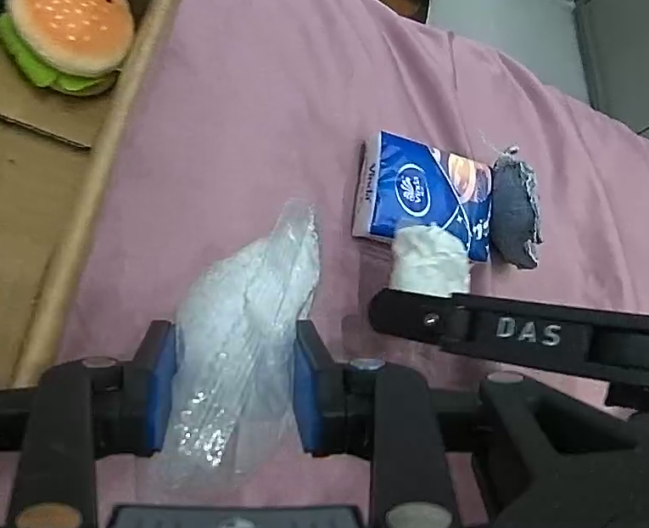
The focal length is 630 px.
Subtracting the depth of the spot at (567, 358) from that of the spot at (83, 59) gives 4.9 cm.
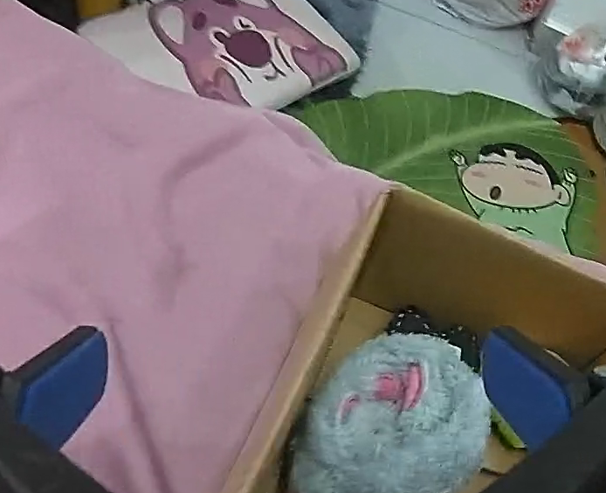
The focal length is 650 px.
Subtracting the depth of the spot at (269, 488) from that of the spot at (498, 100) gives 92.5 cm.
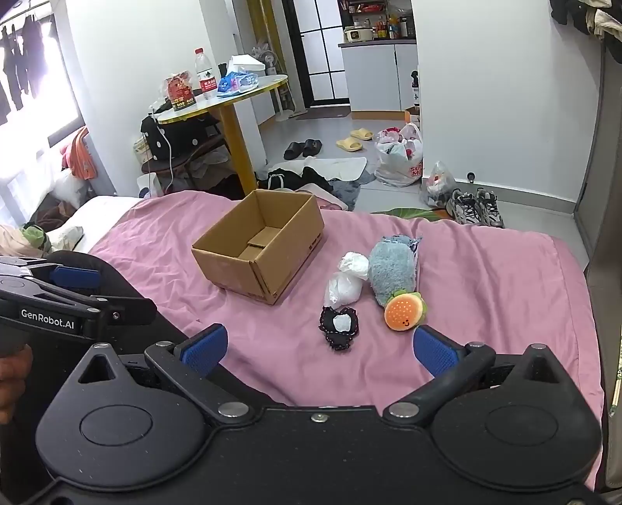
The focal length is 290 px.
Subtracting the depth of the spot at (460, 320) from that of the spot at (119, 62) gives 71.4 cm.
